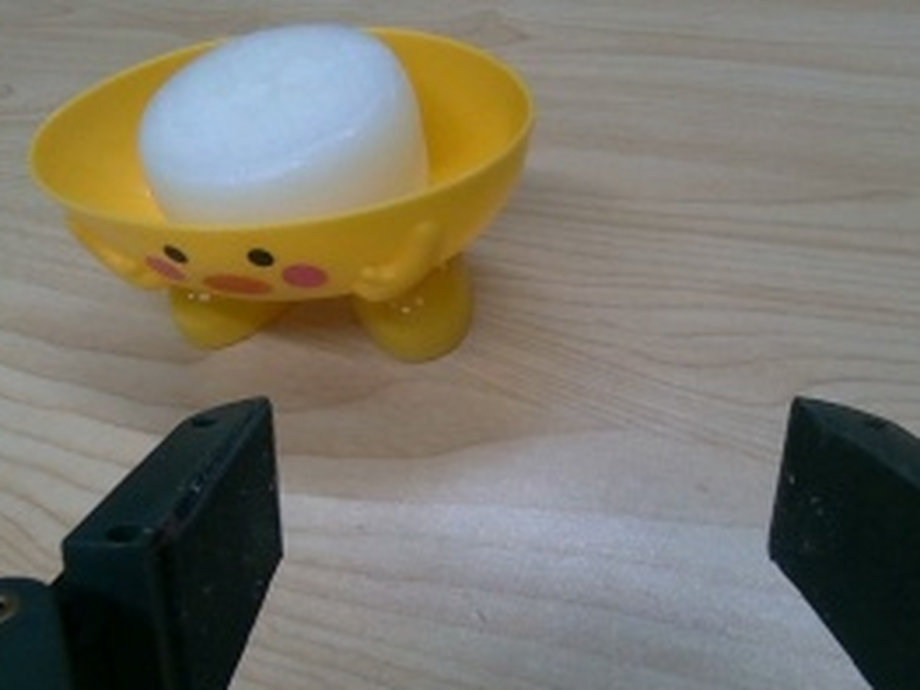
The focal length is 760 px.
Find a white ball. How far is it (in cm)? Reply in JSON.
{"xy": [281, 134], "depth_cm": 16.1}
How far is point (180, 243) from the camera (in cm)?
16.3
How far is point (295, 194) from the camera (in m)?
0.160
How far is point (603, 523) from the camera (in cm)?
16.7
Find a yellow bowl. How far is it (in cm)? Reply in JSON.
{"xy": [376, 253], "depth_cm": 16.3}
